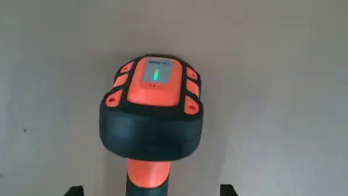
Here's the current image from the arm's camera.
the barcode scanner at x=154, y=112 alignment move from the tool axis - 0.00 m to the right and 0.05 m up
